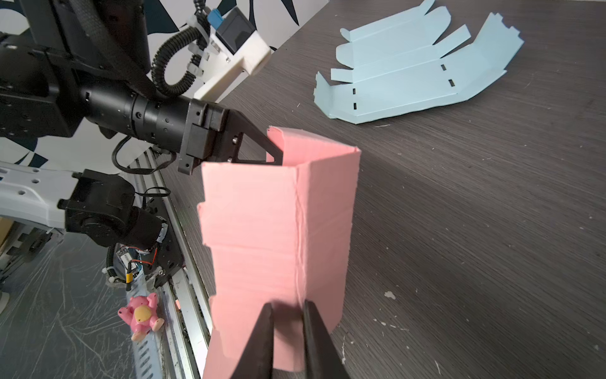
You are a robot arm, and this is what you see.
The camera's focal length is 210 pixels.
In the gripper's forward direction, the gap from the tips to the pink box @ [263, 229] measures 12 mm.
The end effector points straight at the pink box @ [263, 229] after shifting 13 mm left and 33 mm up.
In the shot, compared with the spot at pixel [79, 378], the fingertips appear higher.
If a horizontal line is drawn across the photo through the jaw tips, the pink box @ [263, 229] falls above it.
